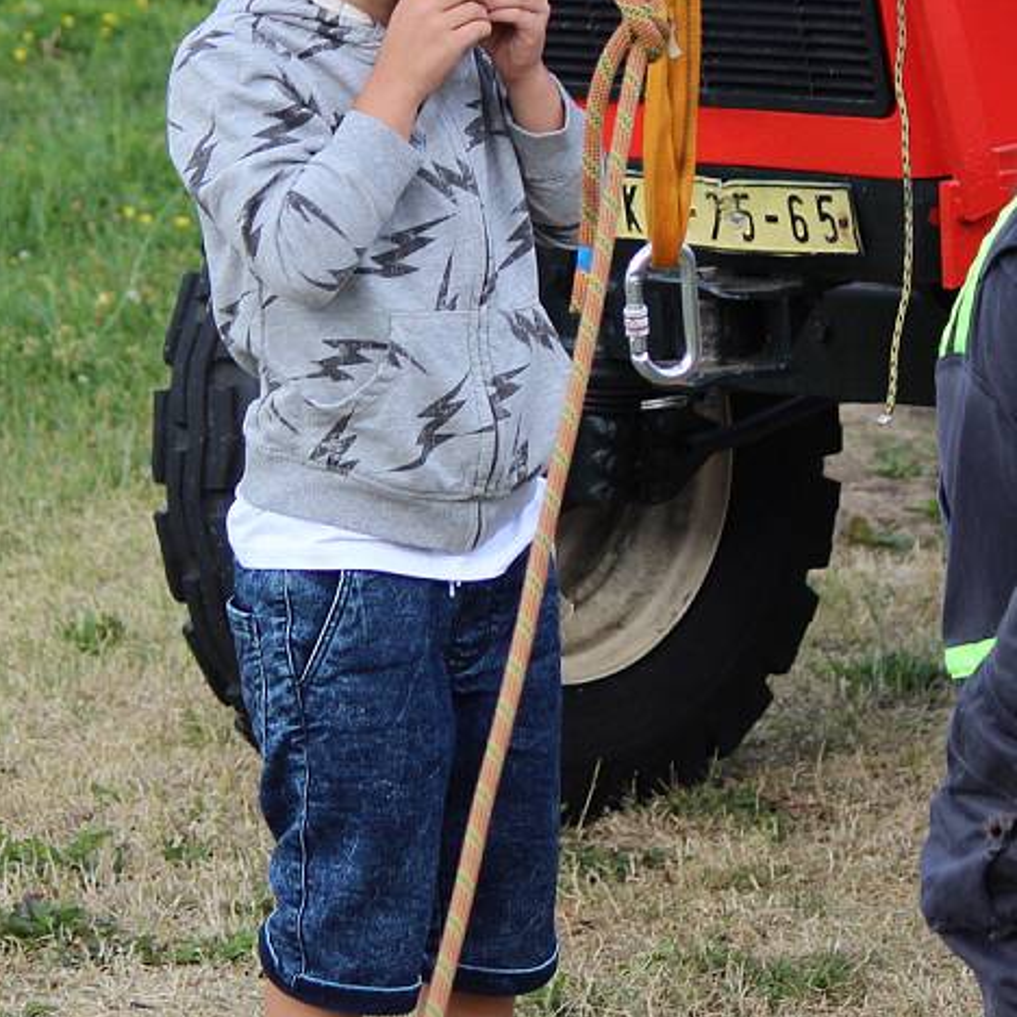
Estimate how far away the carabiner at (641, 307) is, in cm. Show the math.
Edge pixels: (648, 243), (648, 383)
True size: about 13.6 cm
Size in the image = 383 - 243 = 140 px
Focal length: about 5690 px
Distance from the camera = focal length * true size / size in the image = 5690 * 13.6 / 140 = 552.7 cm
